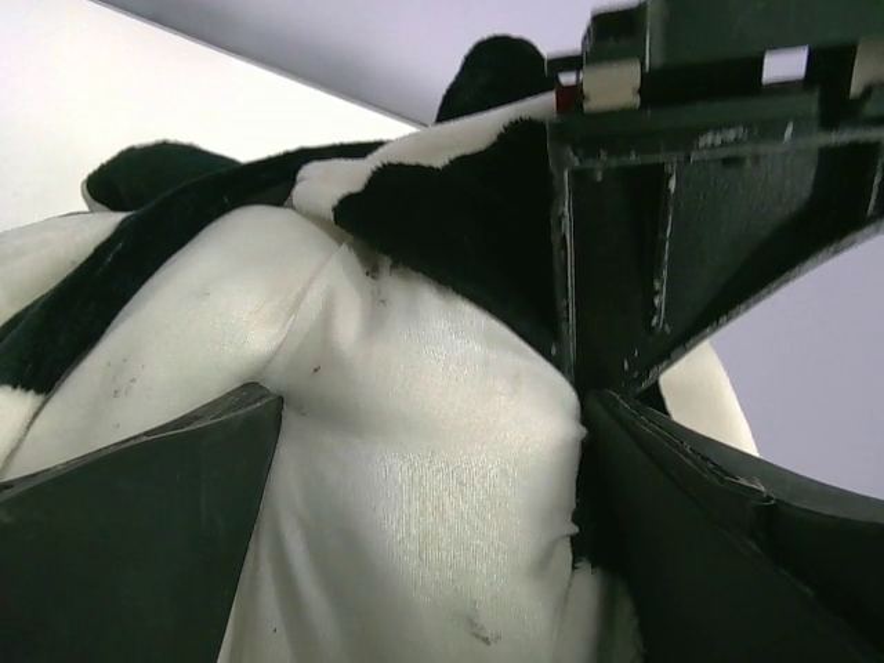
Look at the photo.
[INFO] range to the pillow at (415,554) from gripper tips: 0.05 meters.
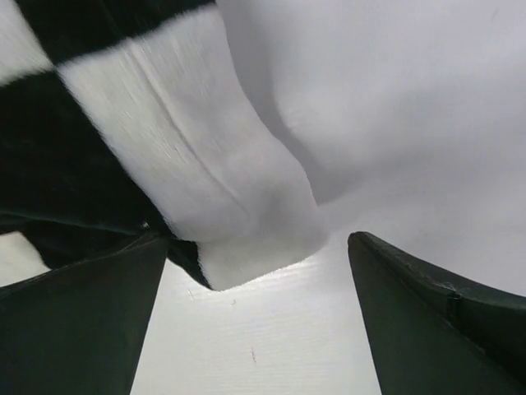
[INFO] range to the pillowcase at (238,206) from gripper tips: 0.03 meters.
